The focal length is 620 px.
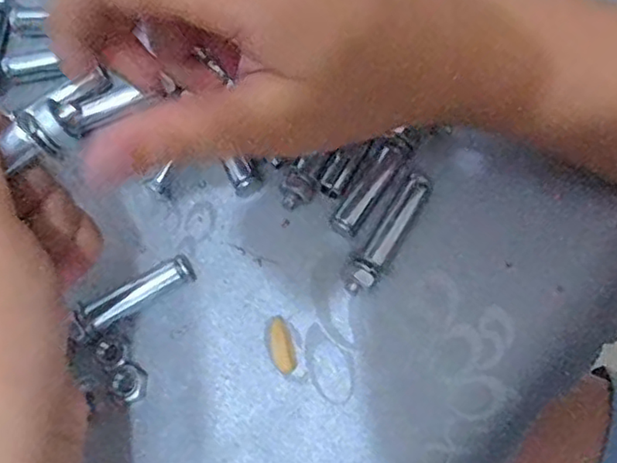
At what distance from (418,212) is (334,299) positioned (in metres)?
0.048

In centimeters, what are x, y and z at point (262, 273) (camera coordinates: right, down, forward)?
(-1.8, 1.7, 24.8)

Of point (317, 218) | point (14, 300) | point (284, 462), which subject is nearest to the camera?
point (14, 300)

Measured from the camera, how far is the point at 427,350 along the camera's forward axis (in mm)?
236

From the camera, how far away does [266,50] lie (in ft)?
0.532

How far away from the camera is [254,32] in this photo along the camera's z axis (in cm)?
15.9

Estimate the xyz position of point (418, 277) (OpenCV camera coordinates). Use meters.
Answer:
(0.043, 0.018, 0.242)

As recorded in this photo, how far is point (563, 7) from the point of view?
0.670ft

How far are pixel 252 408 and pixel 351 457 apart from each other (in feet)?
0.132

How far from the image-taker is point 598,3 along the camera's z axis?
213mm

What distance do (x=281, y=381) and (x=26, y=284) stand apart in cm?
10.7

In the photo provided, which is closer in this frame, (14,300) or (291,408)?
(14,300)

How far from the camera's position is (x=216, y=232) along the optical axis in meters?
0.254

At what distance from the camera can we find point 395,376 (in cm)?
23.3

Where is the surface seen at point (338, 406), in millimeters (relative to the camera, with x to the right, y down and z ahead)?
(11, 65, 230)

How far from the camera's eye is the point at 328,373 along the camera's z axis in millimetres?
234

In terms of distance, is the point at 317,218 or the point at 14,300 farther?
the point at 317,218

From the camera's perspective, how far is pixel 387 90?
18.6 cm

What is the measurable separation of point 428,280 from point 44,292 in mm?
141

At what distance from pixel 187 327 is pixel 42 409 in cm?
8.9

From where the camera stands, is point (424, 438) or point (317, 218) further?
point (317, 218)

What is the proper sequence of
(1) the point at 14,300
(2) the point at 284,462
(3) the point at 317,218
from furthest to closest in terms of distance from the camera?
(3) the point at 317,218 → (2) the point at 284,462 → (1) the point at 14,300
